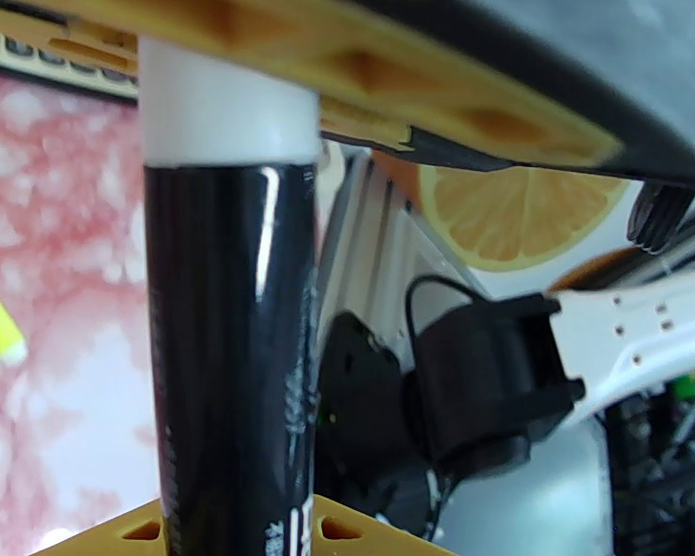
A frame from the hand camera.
What's the camera depth reading for pixel 35,98? No need to be exact.

Approx. 12 in.

Depth estimate for pixel 500,122, please. No need to be exact.

Approx. 2 in.

does pixel 146,488 sit further than 20 in away from the lens

No.

